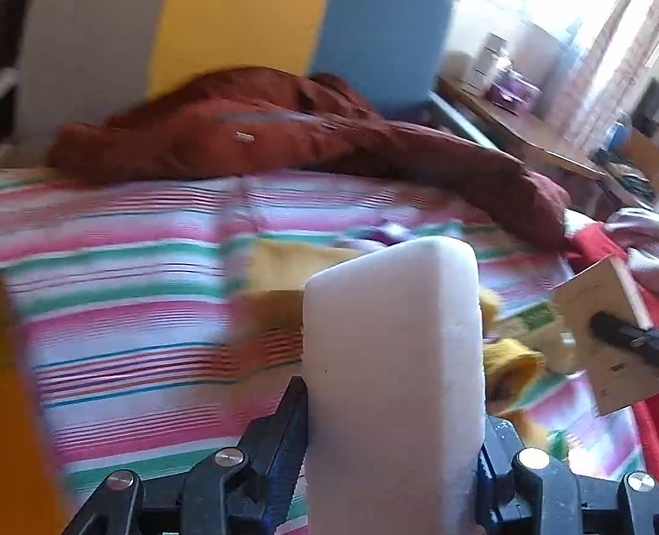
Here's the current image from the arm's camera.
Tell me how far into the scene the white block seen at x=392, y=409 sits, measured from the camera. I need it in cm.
8.8 centimetres.
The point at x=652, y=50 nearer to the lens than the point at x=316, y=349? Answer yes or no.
No.
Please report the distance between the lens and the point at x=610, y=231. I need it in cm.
49.6 centimetres.
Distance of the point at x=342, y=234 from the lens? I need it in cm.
38.7 centimetres.
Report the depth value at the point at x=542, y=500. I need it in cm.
5.3 centimetres.
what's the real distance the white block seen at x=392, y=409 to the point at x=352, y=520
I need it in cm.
3.8 centimetres.
